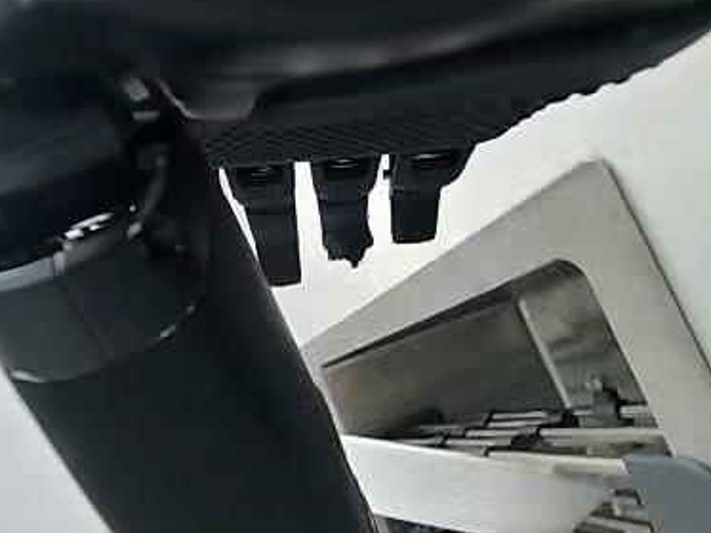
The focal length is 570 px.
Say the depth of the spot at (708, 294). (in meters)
Maybe 0.157 m.

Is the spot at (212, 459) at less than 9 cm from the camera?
Yes

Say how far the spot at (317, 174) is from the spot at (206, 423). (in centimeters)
My estimate is 8.0 cm.

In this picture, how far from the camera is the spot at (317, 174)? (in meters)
That's 0.134 m.

